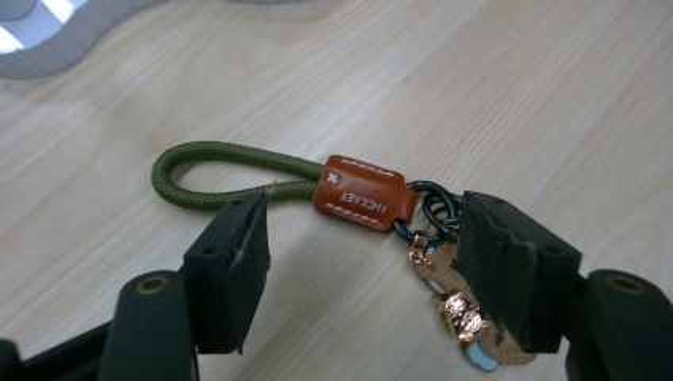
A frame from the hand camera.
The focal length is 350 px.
What's the distance to pixel (153, 88) from the camera position (m)? Round it.
Answer:
0.15 m
From where this photo was taken, how far away is the brown tag at (361, 192) (m)? Round it. Not visible? Then just say "can't see it".
Answer:
0.13 m
Give a pixel on a little gold charm, and its distance along the optical axis in m. Not visible? Then just say "can't see it".
Answer:
(464, 316), 0.12 m
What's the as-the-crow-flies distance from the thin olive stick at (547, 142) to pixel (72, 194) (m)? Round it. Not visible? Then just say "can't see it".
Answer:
can't see it
Could you estimate how far pixel (159, 227) is from the camera (m)? Round it.
Answer:
0.13 m
